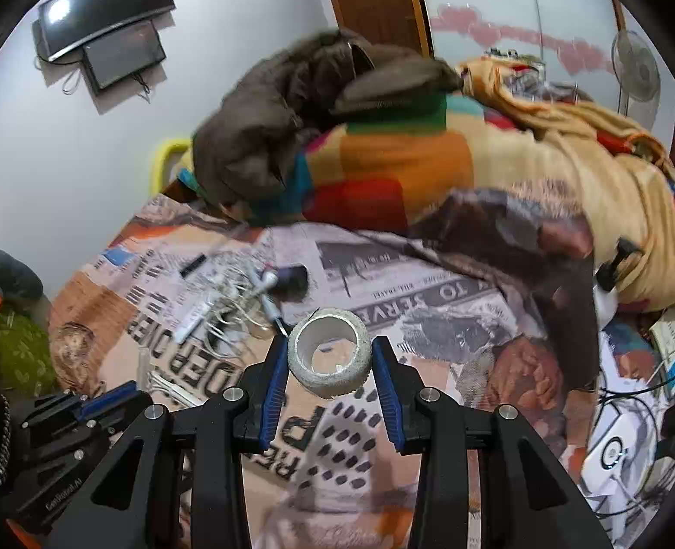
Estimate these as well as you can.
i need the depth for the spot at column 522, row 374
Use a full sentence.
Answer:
The spot at column 522, row 374 is at a depth of 8.0 inches.
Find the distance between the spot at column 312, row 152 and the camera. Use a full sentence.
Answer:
Measured from the camera, the spot at column 312, row 152 is 14.7 inches away.
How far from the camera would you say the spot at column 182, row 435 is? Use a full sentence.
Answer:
The distance from the camera to the spot at column 182, row 435 is 2.3 inches.
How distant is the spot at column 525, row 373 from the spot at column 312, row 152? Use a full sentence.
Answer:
Taking depth into account, the spot at column 312, row 152 and the spot at column 525, row 373 are 15.7 inches apart.
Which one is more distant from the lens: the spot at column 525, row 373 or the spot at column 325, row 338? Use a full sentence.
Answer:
Of the spot at column 525, row 373 and the spot at column 325, row 338, the more distant from the viewpoint is the spot at column 525, row 373.
